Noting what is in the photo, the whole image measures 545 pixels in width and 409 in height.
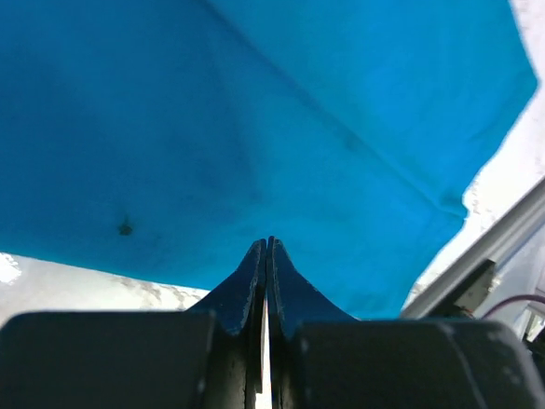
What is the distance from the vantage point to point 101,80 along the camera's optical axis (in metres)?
0.109

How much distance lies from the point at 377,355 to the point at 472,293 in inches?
17.58

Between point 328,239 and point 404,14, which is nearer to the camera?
point 404,14

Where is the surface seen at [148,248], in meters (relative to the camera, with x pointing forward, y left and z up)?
(0.143, 0.049, -0.017)

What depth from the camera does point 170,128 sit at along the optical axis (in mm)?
128

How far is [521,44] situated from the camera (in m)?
0.255

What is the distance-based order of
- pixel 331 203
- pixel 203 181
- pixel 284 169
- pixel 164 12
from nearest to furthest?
1. pixel 164 12
2. pixel 203 181
3. pixel 284 169
4. pixel 331 203

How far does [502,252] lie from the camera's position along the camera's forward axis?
1.443ft

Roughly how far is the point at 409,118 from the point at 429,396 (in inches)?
8.14

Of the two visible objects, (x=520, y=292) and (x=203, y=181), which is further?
(x=520, y=292)

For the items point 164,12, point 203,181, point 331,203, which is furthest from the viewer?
point 331,203

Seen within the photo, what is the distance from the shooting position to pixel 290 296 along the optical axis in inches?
3.53

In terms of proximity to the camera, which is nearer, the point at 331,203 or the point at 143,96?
the point at 143,96

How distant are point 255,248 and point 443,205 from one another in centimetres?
20.8

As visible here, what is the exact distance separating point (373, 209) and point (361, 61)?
0.095 m

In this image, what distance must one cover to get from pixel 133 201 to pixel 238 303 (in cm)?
6.7

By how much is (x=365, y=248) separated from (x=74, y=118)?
192 millimetres

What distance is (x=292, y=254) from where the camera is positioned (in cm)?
20.3

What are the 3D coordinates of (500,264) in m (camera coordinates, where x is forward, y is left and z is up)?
(0.453, -0.284, -0.074)

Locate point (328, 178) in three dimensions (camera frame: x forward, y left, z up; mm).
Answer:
(193, -29, 14)

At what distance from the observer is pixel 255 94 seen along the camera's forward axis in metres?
0.145

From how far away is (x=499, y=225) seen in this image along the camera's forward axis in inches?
15.66

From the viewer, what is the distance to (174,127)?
12.9cm
